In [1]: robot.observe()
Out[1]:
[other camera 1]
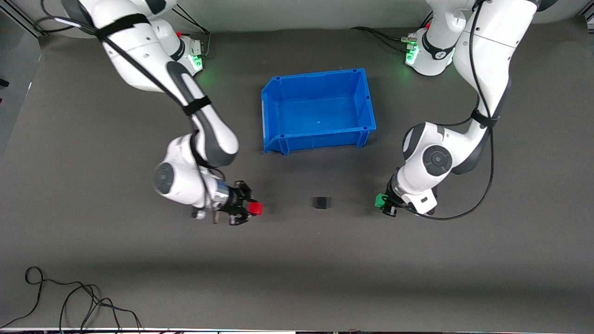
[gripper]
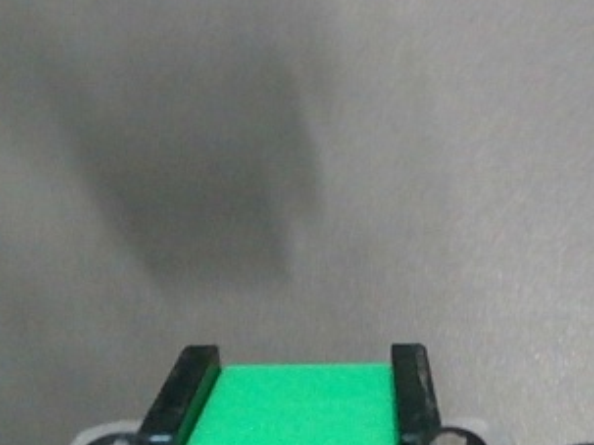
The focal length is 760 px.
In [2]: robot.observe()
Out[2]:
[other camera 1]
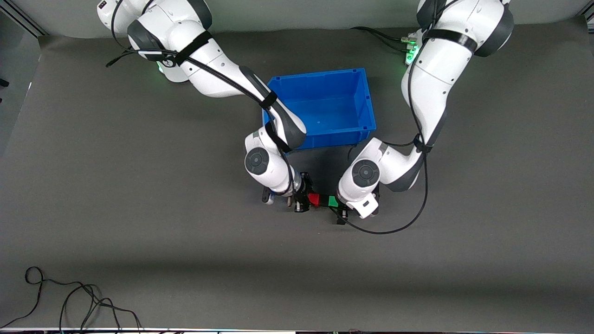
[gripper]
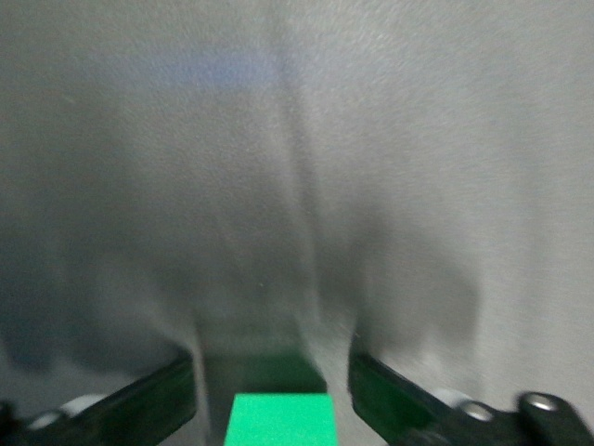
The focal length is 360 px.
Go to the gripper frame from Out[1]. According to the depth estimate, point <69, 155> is 7.9 in from the camera.
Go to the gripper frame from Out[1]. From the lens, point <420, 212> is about 8.1 in away.
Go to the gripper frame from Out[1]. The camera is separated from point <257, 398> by 5.6 in.
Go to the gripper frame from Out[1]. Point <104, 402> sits 8.9 in from the camera.
